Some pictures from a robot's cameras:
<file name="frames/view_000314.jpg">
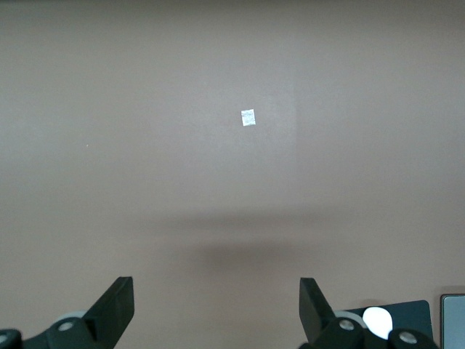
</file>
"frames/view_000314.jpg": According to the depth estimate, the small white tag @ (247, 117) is 54.1 centimetres from the camera.
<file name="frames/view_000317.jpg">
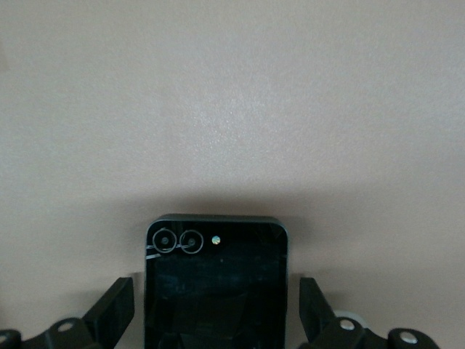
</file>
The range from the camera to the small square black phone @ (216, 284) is 13.5 centimetres.
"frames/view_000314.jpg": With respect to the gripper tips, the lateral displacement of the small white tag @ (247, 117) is 3.4 centimetres right.
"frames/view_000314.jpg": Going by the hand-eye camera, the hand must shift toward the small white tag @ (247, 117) up.
